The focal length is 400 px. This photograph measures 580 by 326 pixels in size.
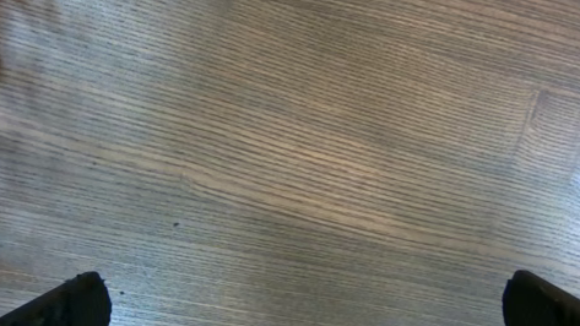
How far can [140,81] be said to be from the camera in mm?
191

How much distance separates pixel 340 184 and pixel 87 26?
0.142 meters

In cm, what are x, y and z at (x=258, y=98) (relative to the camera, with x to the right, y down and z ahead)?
(-1.5, -3.1, 19.5)

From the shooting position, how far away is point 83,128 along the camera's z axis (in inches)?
7.62

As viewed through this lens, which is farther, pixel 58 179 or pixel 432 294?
pixel 432 294

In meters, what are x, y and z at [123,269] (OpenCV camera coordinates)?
(-0.084, 0.054, 0.206)

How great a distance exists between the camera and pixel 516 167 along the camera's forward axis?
20.8 centimetres

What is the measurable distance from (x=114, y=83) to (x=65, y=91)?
23mm

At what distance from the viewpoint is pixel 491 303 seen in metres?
0.220

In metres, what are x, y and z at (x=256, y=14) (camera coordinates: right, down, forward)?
(-0.016, -0.071, 0.189)

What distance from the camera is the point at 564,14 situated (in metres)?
0.195

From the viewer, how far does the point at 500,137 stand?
0.204 m

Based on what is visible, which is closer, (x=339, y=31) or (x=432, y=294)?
(x=339, y=31)

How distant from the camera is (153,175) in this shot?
0.199 meters

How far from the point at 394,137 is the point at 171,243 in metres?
0.125

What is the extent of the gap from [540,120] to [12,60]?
0.263m

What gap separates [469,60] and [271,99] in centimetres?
10.2

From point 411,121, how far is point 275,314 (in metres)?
0.124

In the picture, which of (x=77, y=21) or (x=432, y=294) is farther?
(x=432, y=294)

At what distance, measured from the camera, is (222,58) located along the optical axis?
19.1 cm

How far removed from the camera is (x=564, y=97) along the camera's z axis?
0.203 meters
